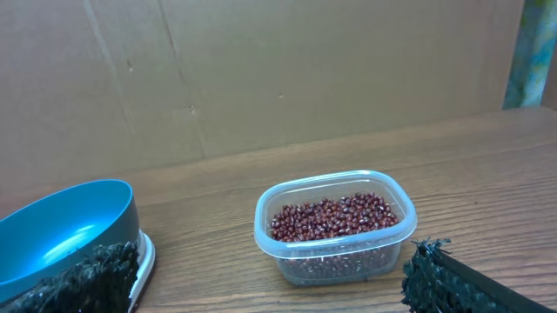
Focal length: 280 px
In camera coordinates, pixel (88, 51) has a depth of 55.8 centimeters.
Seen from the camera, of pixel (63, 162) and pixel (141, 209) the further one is pixel (63, 162).
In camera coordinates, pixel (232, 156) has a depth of 64.9 centimeters.
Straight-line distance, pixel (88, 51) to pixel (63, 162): 27.3 centimeters.
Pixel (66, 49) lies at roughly 55.5 centimeters from the camera.
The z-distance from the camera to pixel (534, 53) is 57.3 centimeters.
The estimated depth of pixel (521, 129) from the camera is 51.9 centimeters.
